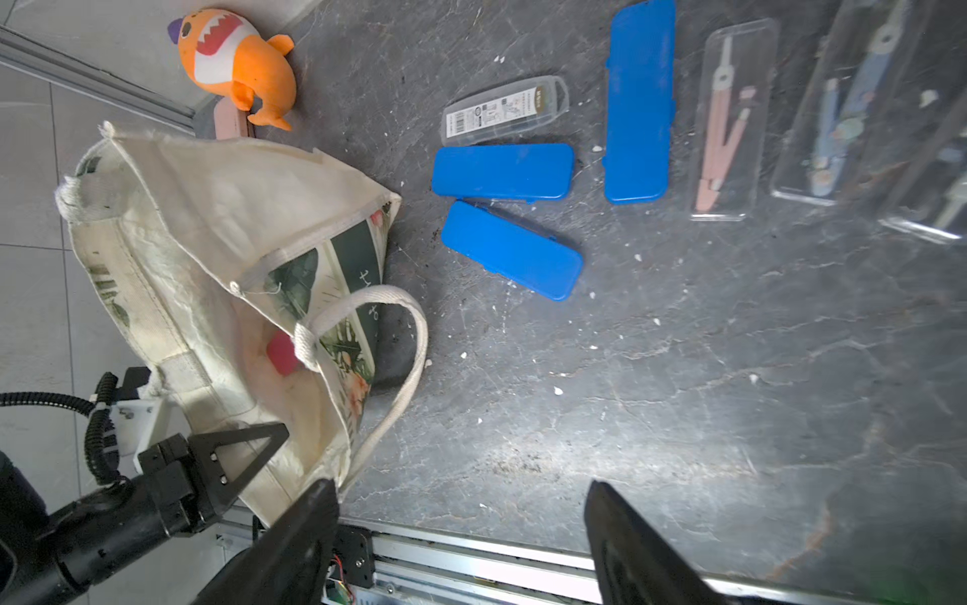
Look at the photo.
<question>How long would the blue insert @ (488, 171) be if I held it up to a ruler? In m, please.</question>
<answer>0.157m</answer>
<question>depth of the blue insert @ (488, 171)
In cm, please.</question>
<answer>36.5cm</answer>
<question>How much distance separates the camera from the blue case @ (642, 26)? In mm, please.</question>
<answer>297mm</answer>
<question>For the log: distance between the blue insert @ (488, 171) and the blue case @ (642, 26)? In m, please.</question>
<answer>0.176m</answer>
